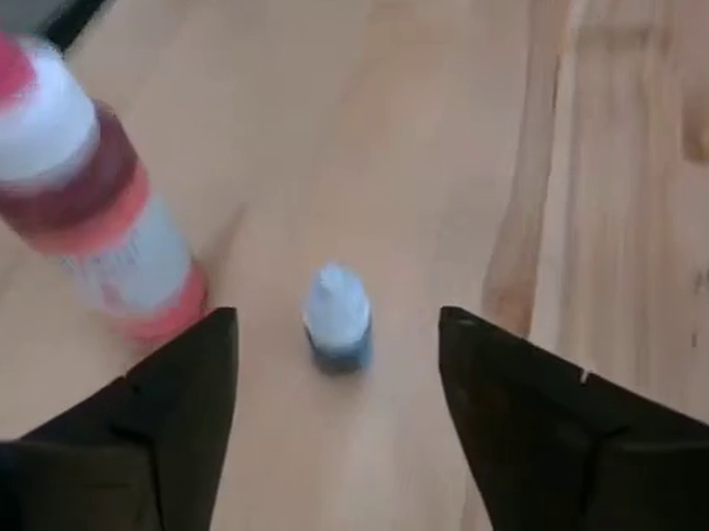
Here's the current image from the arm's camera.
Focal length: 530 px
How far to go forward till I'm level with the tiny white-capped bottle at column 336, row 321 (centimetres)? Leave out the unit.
2.1
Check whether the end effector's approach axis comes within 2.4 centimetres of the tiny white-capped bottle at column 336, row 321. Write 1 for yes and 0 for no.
1
